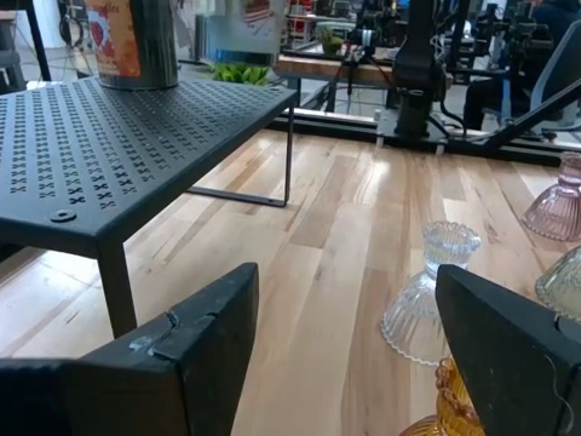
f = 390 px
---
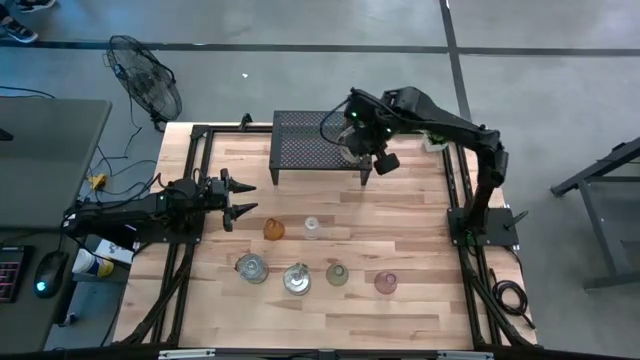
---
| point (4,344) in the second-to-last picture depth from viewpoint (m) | 0.29 |
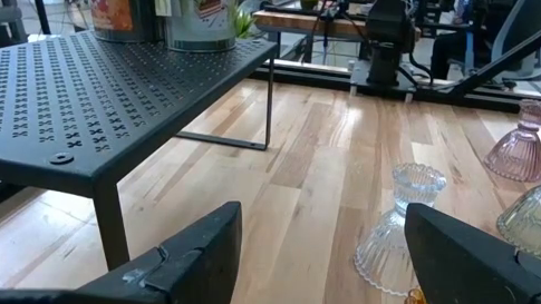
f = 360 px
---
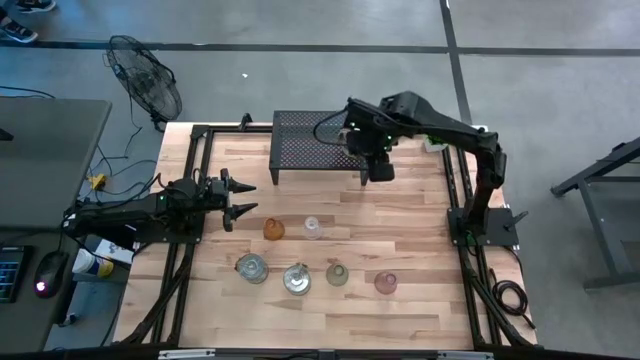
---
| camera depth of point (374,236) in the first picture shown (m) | 0.44 |
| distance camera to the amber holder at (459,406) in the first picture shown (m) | 0.15 |
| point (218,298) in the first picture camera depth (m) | 0.08 |
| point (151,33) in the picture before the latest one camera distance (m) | 0.41 |
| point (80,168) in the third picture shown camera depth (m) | 0.18 |
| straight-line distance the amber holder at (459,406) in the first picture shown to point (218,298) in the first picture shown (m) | 0.12 |
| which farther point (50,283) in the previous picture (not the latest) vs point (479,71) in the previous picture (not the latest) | point (479,71) in the previous picture (not the latest) |
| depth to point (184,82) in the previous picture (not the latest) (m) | 0.30 |
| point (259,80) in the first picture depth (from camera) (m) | 0.66 |
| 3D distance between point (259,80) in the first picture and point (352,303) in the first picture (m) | 0.46 |
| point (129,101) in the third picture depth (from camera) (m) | 0.26 |
